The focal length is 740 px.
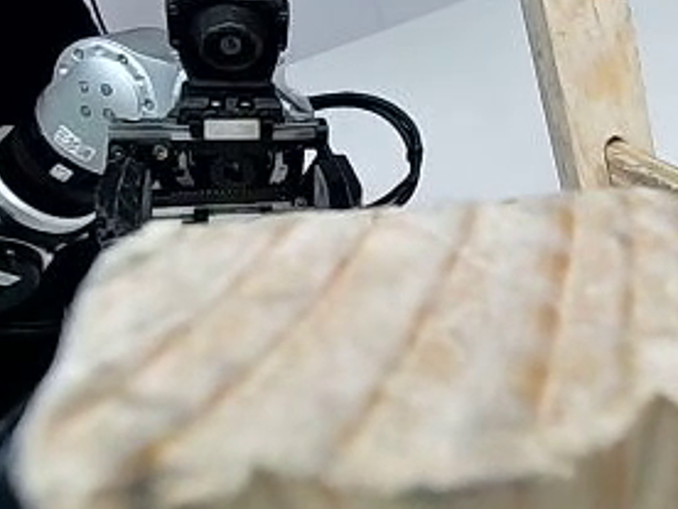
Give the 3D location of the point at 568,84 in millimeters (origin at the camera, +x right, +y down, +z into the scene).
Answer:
(87, -64, 270)

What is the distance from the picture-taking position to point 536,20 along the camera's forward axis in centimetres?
26.4

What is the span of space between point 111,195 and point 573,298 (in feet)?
0.762

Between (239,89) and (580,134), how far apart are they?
13.1 centimetres

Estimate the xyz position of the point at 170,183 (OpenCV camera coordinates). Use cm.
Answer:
(-6.2, -2.7, 29.1)

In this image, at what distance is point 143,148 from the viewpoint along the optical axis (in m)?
0.282

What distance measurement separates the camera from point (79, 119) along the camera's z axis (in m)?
0.390

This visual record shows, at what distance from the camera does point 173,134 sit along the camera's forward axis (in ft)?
0.926

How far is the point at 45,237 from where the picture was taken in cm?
44.1

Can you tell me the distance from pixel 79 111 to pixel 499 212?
14.00 inches

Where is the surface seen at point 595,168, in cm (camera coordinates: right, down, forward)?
(10.2, -3.4, 28.4)

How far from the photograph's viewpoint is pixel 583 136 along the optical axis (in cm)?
27.8

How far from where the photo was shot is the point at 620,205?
0.069 meters

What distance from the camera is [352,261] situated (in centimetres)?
6.7

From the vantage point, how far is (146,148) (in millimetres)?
282
